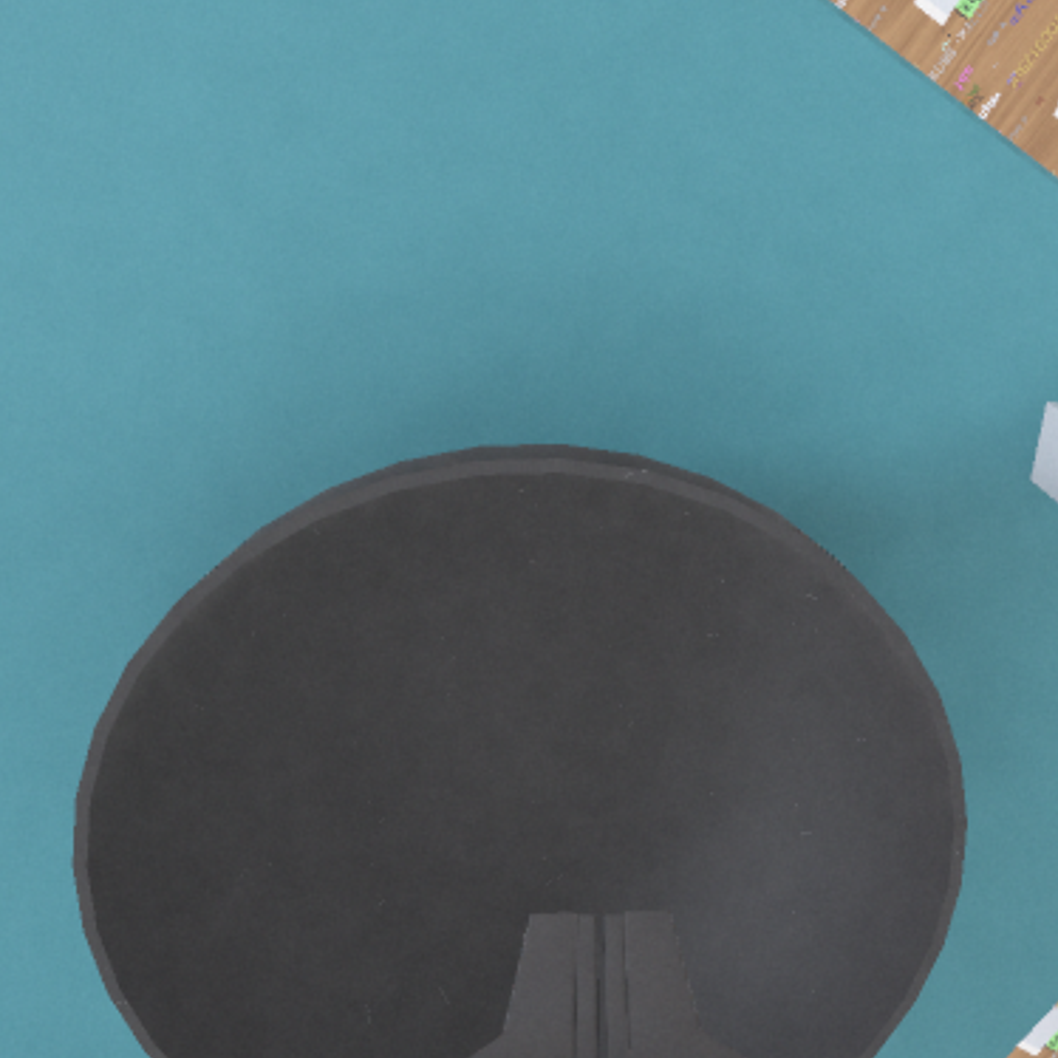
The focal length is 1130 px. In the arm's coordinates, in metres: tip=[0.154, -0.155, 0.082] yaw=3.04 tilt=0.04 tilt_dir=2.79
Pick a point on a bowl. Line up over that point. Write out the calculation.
Bowl: at (516, 770)
Where the gripper would land: (568, 492)
Gap right in the image ≈ -0.017 m
Gap up in the image ≈ -0.091 m
Image right, in the arm's axes = (cos(yaw), sin(yaw)) = (cos(3.04), sin(3.04)) = (-0.995, 0.101)
Image up, in the arm's axes = (-sin(yaw), cos(yaw)) = (-0.101, -0.995)
Move = gap right × image right + gap up × image up = -0.017 × (-0.995, 0.101) + (-0.091) × (-0.101, -0.995) = (0.026, 0.089) m
New position = tip + move = (0.154, -0.155) + (0.026, 0.089) = (0.180, -0.066) m
Length of the move = √(0.026² + 0.089²) = 0.093 m
Lined up before the move (within 0.02 m)? 0.093 ≥ 0.02, so no
